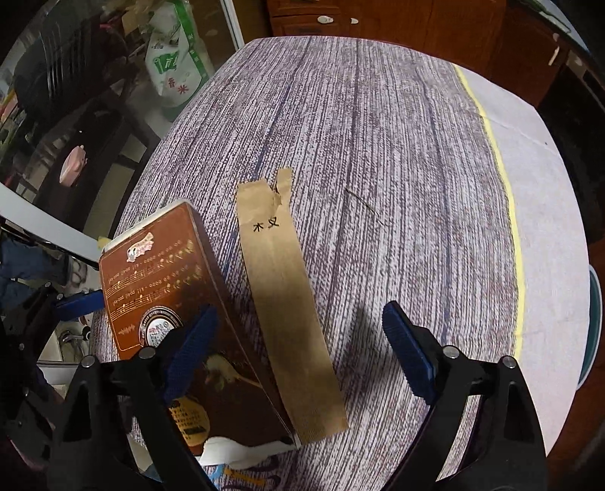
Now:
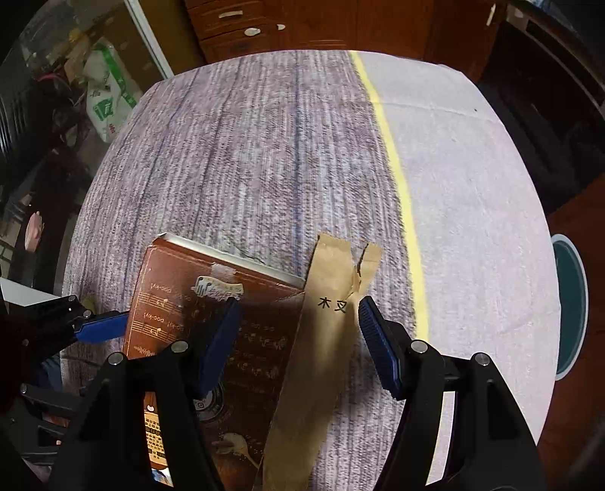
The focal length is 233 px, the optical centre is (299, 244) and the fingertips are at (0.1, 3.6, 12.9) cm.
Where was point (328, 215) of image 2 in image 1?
[466, 196]
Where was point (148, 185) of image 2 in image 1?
[276, 125]
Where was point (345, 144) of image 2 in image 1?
[468, 143]
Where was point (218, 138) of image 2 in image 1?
[358, 103]
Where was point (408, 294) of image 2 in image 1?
[514, 272]
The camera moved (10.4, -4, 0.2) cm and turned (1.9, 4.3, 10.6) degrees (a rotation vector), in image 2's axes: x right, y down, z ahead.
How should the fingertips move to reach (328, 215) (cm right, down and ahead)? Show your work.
In image 1: (466, 196)
Lens distortion: too large to triangulate
Estimated depth: about 17.6 cm
Right of the camera = (x - centre x) * depth / focal length = (328 - 299) * 17.6 / 233 = 2.2 cm
Down from the camera = (y - centre y) * depth / focal length = (215 - 244) * 17.6 / 233 = -2.2 cm
From the fingertips = (right, down, depth) - fingertips = (2.2, -2.2, 17.6) - (0.1, 3.6, 12.9) = (2.1, -5.8, 4.7) cm
Between the fingers? no
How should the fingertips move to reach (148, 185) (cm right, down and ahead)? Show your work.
In image 1: (276, 125)
Lens distortion: too large to triangulate
Estimated depth: about 20.7 cm
Right of the camera: about -16.3 cm
Down from the camera: about -6.3 cm
From the fingertips = (right, down, depth) - fingertips = (-16.3, -6.3, 20.7) - (0.1, 3.6, 12.9) = (-16.4, -9.9, 7.8) cm
Between the fingers? no
